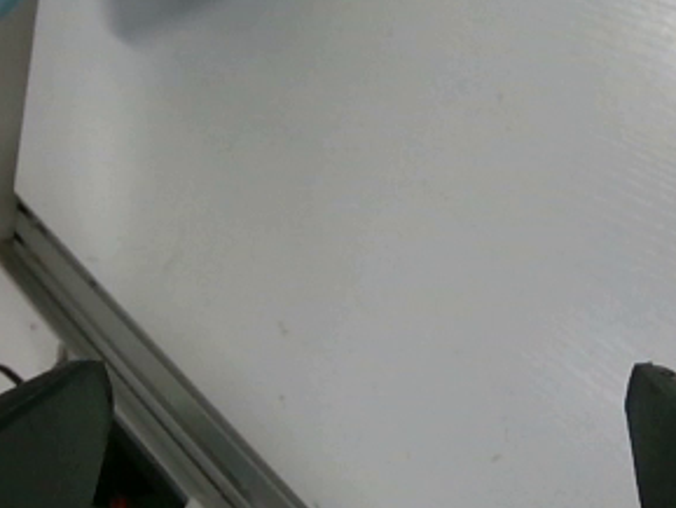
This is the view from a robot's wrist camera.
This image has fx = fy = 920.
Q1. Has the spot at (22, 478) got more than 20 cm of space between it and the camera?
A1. no

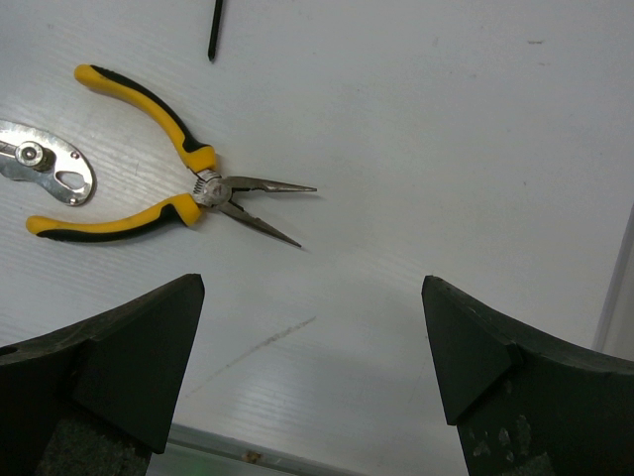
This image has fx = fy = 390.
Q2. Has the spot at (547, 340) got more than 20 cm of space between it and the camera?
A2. no

